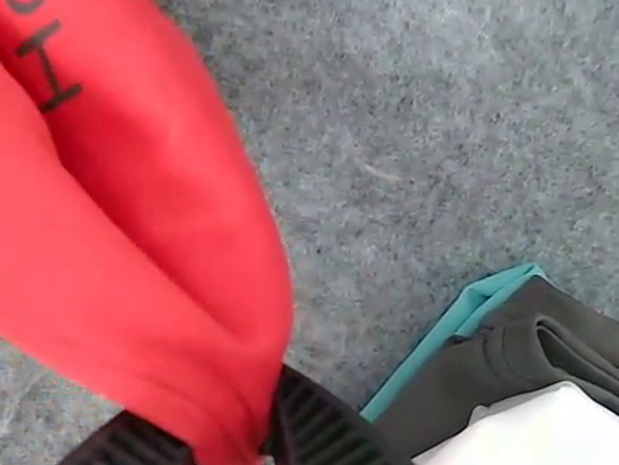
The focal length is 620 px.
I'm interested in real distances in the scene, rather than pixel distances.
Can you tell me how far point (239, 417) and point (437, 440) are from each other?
122 mm

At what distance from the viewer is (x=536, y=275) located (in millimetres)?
222

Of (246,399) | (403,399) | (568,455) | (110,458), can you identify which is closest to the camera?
(110,458)

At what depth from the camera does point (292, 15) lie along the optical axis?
21.2 cm

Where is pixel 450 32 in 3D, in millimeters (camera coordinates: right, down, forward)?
(48, -68, 220)

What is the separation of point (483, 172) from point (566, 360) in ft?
0.24

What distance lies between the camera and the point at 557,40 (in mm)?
226

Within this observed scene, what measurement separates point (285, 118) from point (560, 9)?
0.10 m

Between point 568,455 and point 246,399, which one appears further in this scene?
point 568,455

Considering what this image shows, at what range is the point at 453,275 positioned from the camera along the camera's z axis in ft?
0.79

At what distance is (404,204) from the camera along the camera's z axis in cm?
23.0

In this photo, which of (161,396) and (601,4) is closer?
(161,396)

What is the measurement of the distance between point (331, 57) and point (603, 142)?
0.349 feet

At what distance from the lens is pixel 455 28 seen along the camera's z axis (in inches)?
8.66

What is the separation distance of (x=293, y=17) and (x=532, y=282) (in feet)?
0.40

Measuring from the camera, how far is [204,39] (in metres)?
0.21

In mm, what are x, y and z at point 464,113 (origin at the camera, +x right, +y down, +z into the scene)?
(55, -42, 226)

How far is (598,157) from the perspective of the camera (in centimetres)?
23.8

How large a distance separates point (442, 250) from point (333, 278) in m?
0.04

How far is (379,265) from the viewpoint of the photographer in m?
0.23

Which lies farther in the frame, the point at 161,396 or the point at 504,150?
the point at 504,150

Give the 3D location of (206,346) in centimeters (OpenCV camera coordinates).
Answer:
(-1.9, 2.1, 11.3)

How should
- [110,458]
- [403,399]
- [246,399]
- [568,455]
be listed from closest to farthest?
[110,458] < [246,399] < [568,455] < [403,399]
